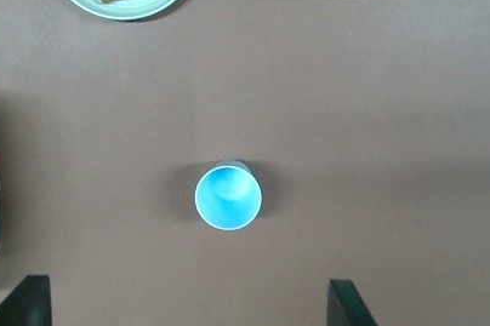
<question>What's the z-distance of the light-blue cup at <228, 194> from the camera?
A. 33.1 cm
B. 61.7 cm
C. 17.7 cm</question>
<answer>B</answer>
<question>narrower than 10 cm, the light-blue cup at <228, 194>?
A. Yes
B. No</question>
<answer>A</answer>
